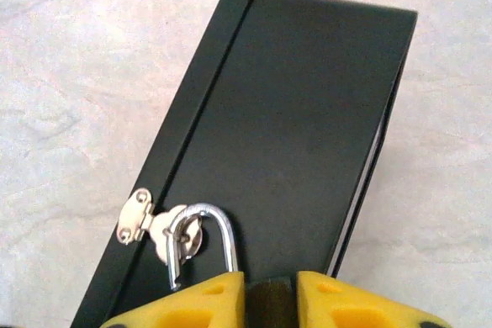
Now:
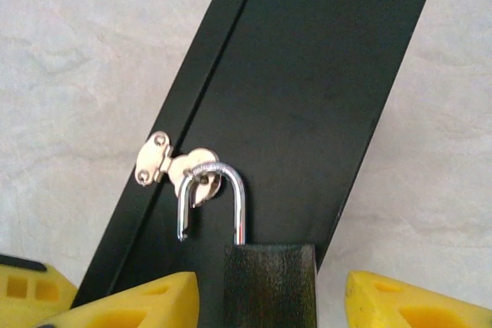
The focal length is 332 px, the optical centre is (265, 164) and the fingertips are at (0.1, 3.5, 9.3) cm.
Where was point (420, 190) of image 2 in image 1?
[415, 208]
